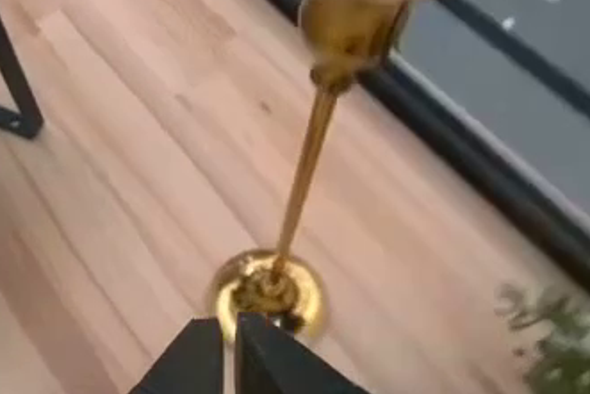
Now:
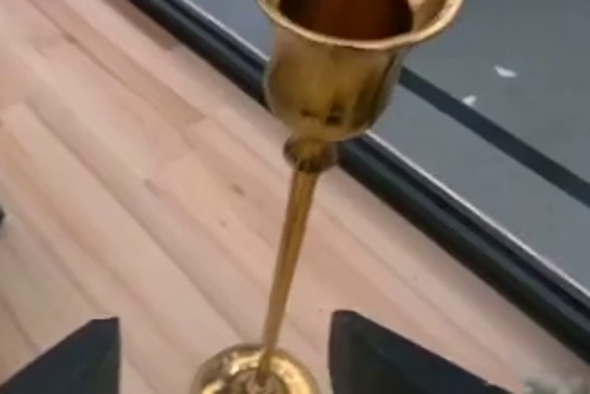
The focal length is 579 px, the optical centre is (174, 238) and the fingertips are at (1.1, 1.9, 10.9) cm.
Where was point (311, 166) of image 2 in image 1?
[332, 88]
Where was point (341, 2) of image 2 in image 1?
out of view
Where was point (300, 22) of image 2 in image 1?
out of view
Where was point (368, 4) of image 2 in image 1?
out of view
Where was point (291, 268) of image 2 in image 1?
[308, 177]
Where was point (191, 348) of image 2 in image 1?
[212, 250]
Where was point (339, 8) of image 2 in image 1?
out of view
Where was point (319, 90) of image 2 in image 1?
[342, 25]
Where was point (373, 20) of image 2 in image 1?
out of view
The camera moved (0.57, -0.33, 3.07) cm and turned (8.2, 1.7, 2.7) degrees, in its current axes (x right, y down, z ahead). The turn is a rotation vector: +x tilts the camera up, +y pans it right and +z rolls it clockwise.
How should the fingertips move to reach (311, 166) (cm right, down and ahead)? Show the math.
Match in image 1: (332, 88)
Lens distortion: small
Without the rotation = (332, 88) rotated by (-8.2, -1.7, -2.7) degrees = (305, 168)
Shift in x = 305 - 311 = -6 px, too small to triangulate
Depth: about 12.2 cm
Right of the camera = (x - centre x) * depth / focal length = (311 - 174) * 12.2 / 579 = 2.9 cm
Down from the camera = (y - centre y) * depth / focal length = (166 - 238) * 12.2 / 579 = -1.5 cm
Offset = (right, down, depth) - fingertips = (2.9, -1.5, 12.2) - (1.1, 1.9, 10.9) = (1.8, -3.4, 1.3) cm
Between the fingers? no
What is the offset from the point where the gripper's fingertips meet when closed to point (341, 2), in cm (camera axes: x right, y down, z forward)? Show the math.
Match in image 1: out of view, so can't triangulate
Depth: about 10.1 cm
Right of the camera = (x - centre x) * depth / focal length = (341 - 174) * 10.1 / 579 = 2.9 cm
Down from the camera = (y - centre y) * depth / focal length = (2 - 238) * 10.1 / 579 = -4.1 cm
Offset = (right, down, depth) - fingertips = (2.9, -4.1, 10.1) - (1.1, 1.9, 10.9) = (1.8, -6.0, -0.8) cm
Between the fingers? no
